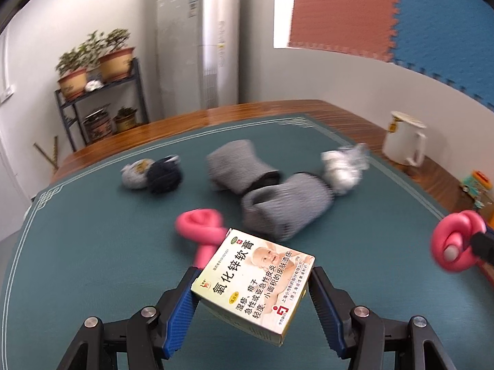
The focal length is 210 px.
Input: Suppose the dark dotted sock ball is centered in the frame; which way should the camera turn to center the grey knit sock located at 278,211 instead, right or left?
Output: right
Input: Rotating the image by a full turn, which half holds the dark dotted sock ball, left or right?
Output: left
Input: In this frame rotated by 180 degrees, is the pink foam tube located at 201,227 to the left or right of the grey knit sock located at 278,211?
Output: right
